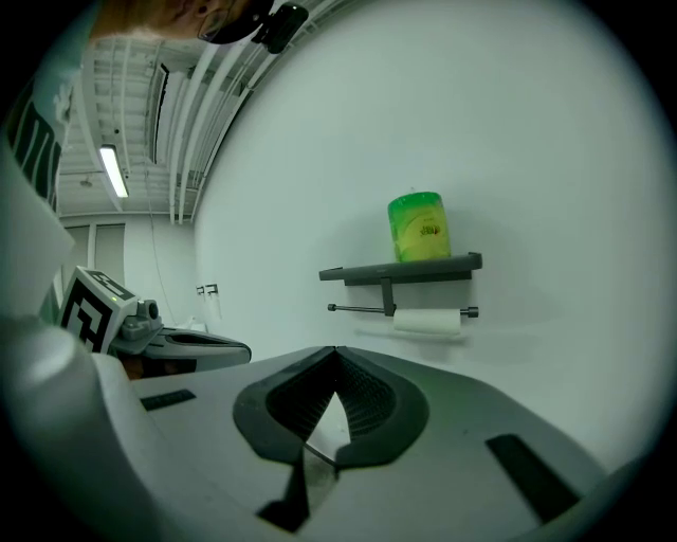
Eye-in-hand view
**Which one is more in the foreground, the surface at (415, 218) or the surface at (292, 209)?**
the surface at (415, 218)

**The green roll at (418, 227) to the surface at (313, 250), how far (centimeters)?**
31.6cm

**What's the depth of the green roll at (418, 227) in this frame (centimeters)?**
20.7cm

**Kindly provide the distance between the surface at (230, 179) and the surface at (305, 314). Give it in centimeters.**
113.3cm

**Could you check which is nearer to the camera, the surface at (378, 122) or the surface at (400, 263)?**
the surface at (400, 263)

